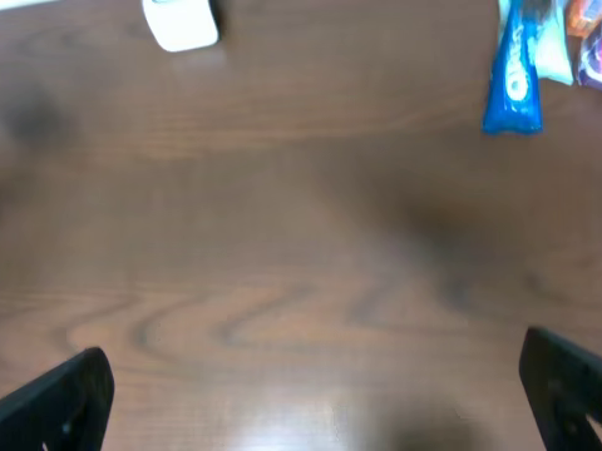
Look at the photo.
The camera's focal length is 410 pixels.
how far left right up down to get on the blue Oreo pack @ x=514, y=104
In cm, please. Count right and up as positive. Answer: (22.3, 0.8)
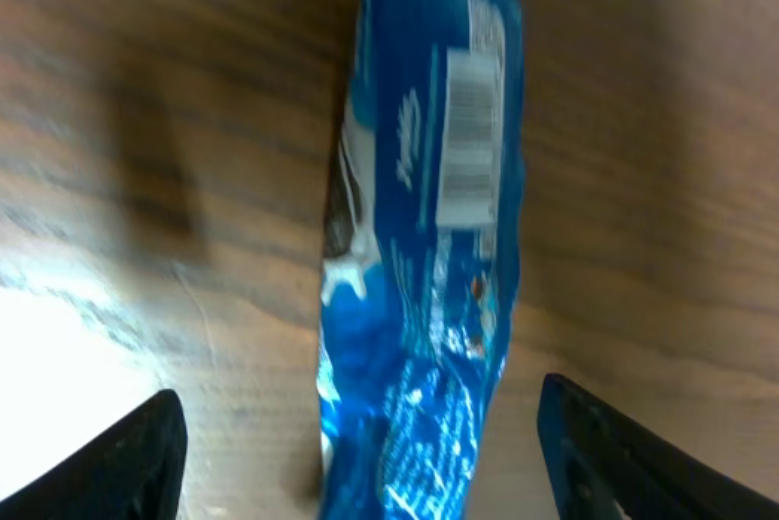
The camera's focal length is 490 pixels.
how far left right up down to get on the blue Oreo pack @ x=422, y=254
In cm, please. Count right and up as positive. Answer: (1.7, 2.4)
